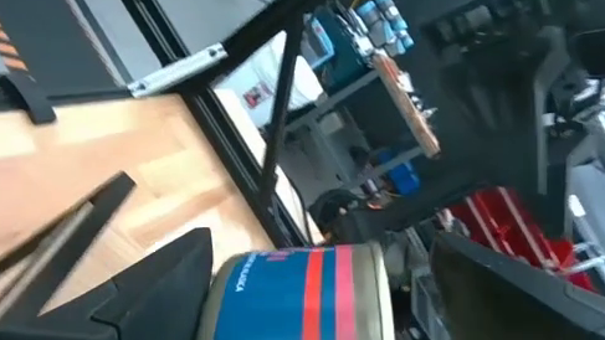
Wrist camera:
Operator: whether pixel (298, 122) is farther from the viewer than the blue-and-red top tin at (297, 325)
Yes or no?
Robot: yes
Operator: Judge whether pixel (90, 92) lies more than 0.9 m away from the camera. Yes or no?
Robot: no
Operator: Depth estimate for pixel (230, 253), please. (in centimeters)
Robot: 55 cm, roughly.
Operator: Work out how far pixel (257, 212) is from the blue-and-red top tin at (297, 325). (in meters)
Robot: My estimate is 0.58 m.
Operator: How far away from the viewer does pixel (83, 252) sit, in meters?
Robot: It's 0.17 m away.
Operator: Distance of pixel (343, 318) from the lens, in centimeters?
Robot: About 8 cm from the camera.
